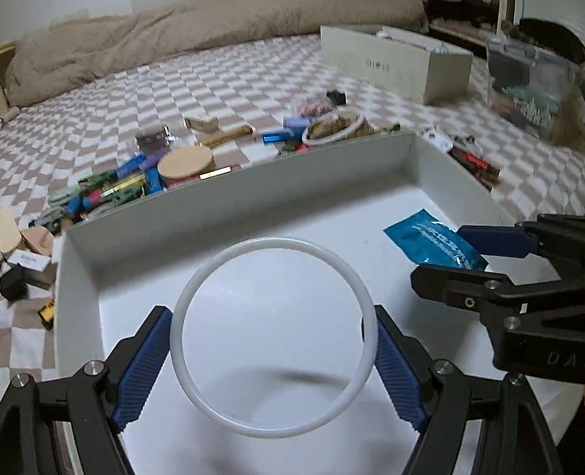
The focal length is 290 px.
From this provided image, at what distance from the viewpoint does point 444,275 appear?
4.82 inches

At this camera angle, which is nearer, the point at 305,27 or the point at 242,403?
the point at 242,403

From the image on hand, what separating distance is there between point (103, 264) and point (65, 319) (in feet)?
0.23

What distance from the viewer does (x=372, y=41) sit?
1.584 ft

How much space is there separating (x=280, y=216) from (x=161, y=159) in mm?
197

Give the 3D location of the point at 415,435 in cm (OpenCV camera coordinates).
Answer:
(7.9, 12.0, 13.1)

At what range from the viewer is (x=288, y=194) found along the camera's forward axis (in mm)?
229

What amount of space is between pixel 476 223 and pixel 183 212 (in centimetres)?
24.4

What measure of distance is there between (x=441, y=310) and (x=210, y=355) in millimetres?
162

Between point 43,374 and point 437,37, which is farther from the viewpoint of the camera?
point 437,37

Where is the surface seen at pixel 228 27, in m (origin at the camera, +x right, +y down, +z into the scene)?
(-0.219, -0.788, 0.829)

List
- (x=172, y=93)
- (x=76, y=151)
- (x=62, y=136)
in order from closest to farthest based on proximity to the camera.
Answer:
(x=76, y=151)
(x=62, y=136)
(x=172, y=93)

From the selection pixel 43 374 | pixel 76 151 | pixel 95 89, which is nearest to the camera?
pixel 43 374

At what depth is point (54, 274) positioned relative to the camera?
0.630 ft

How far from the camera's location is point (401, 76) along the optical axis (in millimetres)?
485

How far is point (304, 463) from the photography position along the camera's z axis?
0.402 feet

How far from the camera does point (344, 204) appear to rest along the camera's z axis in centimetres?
24.0

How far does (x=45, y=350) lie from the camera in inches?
5.44

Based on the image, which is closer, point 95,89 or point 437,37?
point 95,89

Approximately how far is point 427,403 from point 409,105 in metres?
0.54

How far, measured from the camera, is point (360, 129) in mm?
304

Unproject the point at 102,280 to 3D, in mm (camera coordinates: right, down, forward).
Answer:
(-144, 34, 181)

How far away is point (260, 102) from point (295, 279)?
1.228 feet
